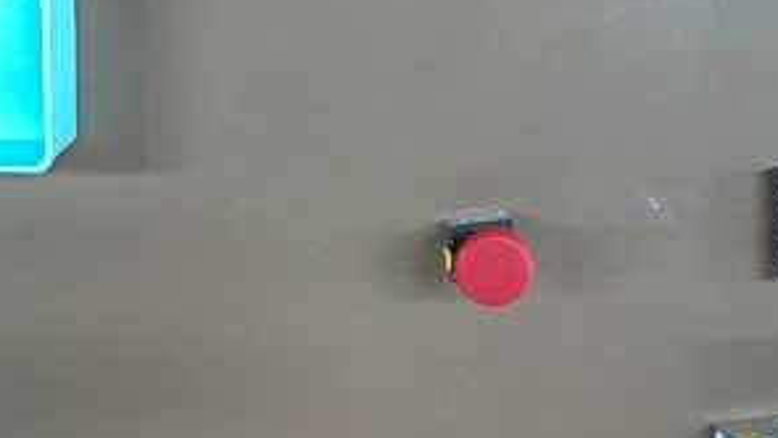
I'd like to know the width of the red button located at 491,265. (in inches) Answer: Probably around 1.5in.
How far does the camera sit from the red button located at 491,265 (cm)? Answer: It's about 50.3cm away.
